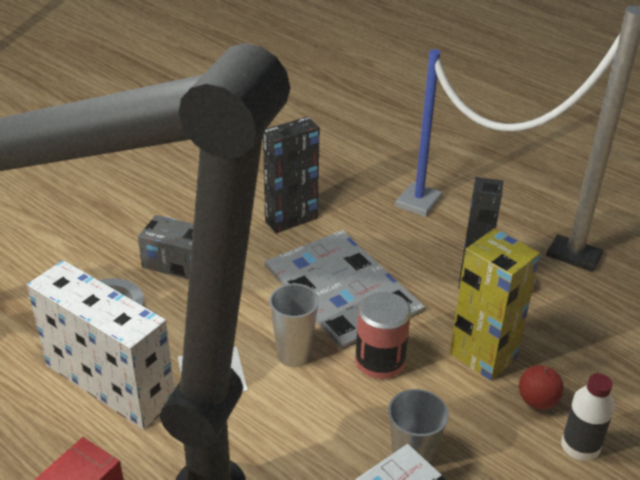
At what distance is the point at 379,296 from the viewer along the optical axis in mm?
1292

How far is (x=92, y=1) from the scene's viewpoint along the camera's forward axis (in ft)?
7.50

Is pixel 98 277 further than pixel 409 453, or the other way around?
pixel 98 277

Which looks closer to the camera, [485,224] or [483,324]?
[483,324]

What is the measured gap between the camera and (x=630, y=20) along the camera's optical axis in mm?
1261

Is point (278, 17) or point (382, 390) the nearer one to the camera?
point (382, 390)

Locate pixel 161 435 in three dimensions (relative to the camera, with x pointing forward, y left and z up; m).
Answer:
(1.230, 0.214, -0.264)

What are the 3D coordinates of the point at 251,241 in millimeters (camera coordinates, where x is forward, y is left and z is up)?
(1557, 117, -3)

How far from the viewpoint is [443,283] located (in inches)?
58.37

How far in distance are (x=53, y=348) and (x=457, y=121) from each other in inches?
38.24

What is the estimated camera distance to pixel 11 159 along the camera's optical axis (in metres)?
0.89

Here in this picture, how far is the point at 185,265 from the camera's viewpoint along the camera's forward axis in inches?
57.42

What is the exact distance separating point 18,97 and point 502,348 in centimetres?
117.9

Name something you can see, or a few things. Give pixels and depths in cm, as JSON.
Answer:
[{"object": "box", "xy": [103, 342], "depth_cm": 117.5}, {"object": "bottle", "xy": [589, 418], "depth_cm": 116.1}]

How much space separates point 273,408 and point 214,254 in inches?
18.91

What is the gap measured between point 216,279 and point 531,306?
72.4cm

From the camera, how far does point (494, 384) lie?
4.311ft

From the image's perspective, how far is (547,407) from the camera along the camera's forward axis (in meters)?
1.26
